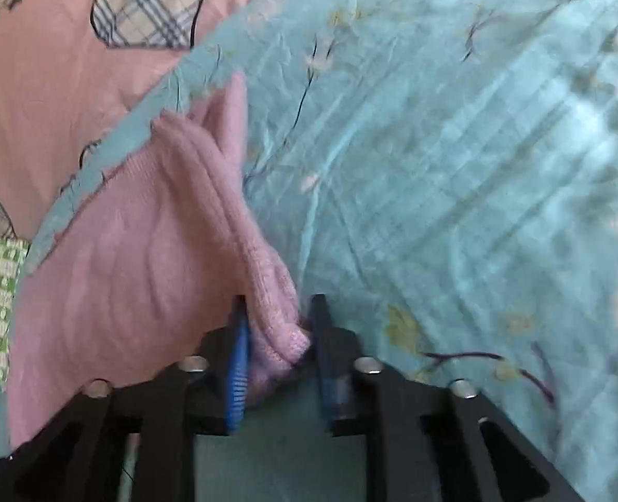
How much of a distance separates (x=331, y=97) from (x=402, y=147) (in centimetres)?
7.8

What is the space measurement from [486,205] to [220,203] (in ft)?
0.41

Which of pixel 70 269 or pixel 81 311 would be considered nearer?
pixel 81 311

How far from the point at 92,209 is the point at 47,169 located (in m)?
0.27

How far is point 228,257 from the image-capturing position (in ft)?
0.48

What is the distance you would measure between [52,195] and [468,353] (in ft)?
2.21

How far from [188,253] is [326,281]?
3.43 inches

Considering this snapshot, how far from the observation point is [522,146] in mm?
103

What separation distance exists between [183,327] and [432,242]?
0.421 feet

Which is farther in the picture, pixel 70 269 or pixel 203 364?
pixel 70 269

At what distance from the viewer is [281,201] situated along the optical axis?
0.18 metres

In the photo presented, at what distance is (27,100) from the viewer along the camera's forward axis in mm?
316

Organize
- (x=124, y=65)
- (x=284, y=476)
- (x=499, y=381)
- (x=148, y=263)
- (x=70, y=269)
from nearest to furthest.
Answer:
(x=499, y=381) → (x=284, y=476) → (x=148, y=263) → (x=70, y=269) → (x=124, y=65)

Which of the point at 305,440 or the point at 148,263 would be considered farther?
the point at 148,263

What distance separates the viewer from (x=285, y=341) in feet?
0.35

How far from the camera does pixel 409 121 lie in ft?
0.48

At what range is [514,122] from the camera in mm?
109

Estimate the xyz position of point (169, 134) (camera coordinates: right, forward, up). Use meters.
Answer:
(-0.123, 0.252, 0.103)

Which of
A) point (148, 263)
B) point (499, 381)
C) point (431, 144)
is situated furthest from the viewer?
point (148, 263)

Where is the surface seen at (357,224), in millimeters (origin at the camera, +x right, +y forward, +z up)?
(22, 141, 12)

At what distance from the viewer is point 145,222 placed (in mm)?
230

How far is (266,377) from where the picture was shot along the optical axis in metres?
0.11

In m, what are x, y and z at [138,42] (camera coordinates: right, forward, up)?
(-0.241, 0.342, 0.300)
